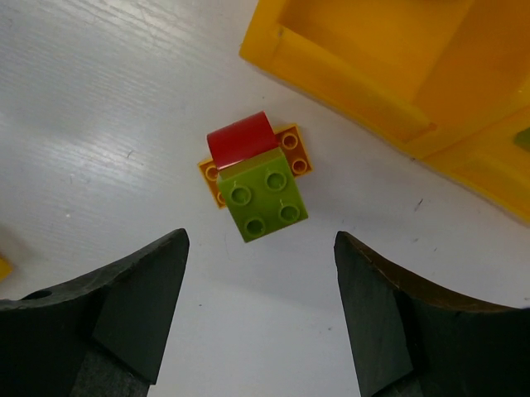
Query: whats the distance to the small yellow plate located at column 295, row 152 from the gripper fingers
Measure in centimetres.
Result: 6.6
